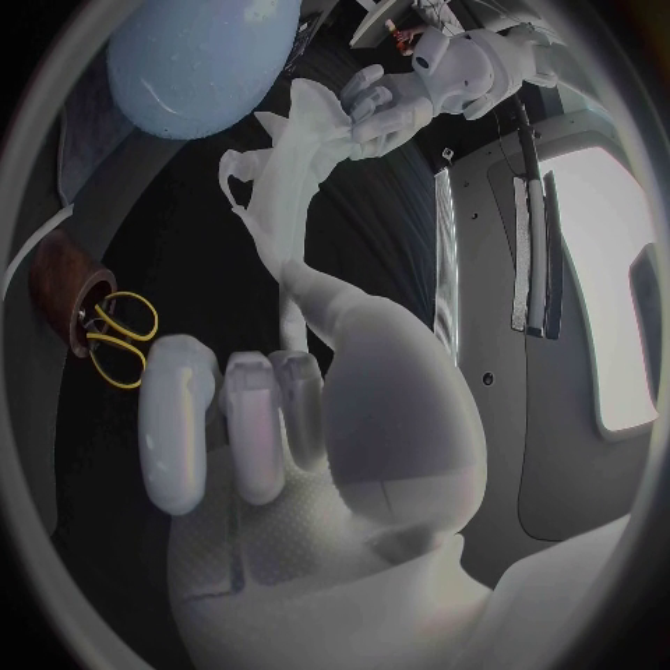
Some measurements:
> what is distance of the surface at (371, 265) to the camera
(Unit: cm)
105.9 cm
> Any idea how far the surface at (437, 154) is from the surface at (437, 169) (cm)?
20.3 cm
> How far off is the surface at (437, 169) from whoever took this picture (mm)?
2125 mm
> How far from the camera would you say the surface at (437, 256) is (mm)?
1774 mm
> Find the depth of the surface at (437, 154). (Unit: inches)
77.2 in
